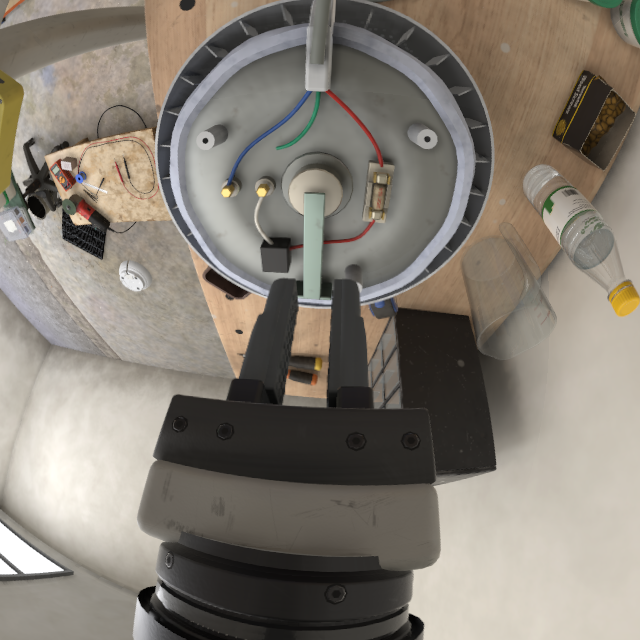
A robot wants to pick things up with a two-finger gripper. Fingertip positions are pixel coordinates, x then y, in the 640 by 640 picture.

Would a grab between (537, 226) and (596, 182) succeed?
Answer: No

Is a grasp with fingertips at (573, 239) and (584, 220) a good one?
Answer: No

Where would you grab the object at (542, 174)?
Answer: [[557, 253], [604, 208]]

